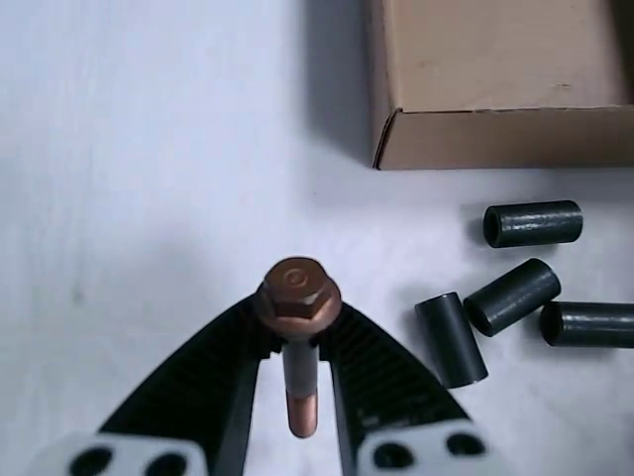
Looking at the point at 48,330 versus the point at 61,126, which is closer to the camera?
the point at 48,330

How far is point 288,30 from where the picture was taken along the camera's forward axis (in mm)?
229

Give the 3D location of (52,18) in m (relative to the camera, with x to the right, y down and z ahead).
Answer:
(-0.138, -0.114, 0.233)

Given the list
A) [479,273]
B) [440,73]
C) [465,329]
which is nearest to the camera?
[465,329]

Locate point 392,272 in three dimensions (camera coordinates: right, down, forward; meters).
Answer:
(0.033, 0.015, 0.194)

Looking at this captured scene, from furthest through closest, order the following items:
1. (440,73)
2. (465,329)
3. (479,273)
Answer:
(440,73) → (479,273) → (465,329)

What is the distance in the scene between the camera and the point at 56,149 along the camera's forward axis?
21.1 centimetres

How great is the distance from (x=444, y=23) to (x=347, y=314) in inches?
6.95

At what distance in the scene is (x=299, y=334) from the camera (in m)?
0.106

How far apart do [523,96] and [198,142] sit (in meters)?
0.155

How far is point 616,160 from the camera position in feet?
0.653

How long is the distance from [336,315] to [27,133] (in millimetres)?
190

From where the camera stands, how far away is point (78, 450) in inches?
2.77

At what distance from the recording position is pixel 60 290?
19.2cm

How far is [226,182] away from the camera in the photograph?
0.205 metres

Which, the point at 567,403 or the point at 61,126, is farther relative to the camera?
the point at 61,126

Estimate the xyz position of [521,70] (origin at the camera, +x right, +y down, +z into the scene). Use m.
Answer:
(0.099, -0.080, 0.217)

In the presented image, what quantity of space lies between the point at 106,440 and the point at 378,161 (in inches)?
6.02

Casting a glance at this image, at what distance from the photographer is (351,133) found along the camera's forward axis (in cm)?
21.2

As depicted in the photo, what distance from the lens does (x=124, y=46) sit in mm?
227

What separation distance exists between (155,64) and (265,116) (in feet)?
0.207

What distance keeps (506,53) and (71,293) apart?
0.230m

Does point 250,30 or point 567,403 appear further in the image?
point 250,30
